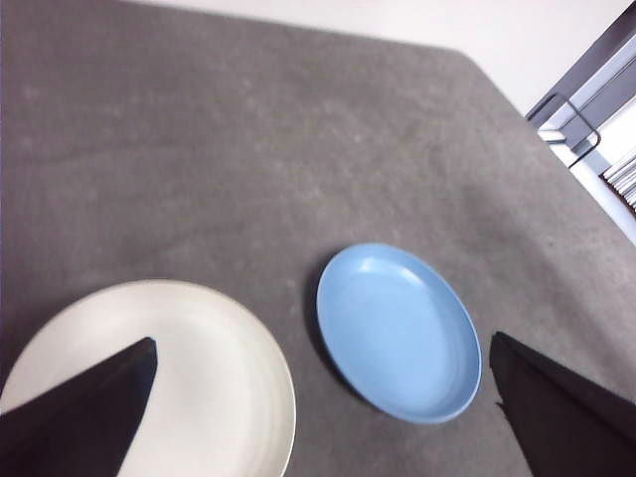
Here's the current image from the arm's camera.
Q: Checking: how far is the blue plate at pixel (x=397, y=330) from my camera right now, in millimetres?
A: 495 mm
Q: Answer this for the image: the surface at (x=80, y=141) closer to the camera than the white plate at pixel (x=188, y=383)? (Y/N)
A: N
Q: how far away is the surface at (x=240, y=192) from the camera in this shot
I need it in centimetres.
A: 51.8 cm
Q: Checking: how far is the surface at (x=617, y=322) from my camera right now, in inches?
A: 28.6 in
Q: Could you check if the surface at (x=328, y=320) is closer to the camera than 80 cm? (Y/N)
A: Y
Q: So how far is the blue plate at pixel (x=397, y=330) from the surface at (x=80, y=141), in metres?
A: 0.384 m
